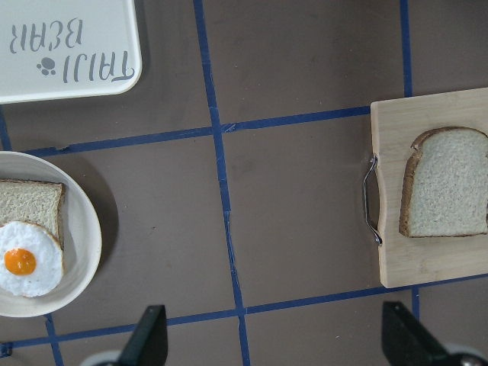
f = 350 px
hand-frame displacement to the bread at <444, 194>:
9.1in right; 0.5in up; 10.8in forward.
lateral correction for the plate at <81, 232>:
8.3in left.
TCP approach offset of the plate at <81, 232>:
10.4in.
